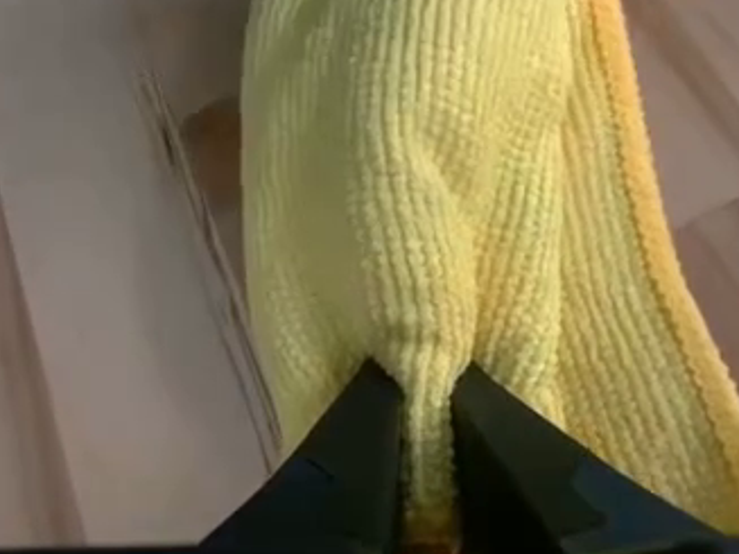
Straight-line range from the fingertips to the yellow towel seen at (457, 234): 24 mm.
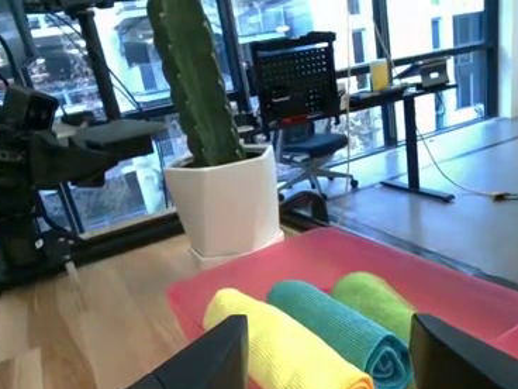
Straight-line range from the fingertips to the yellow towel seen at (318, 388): 147 mm.
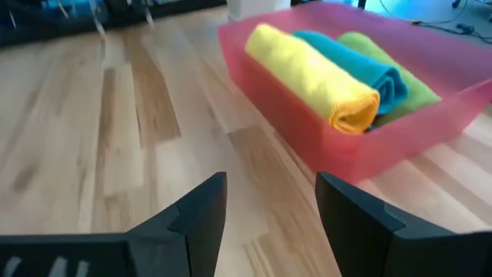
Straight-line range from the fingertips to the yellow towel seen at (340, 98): 95 mm.
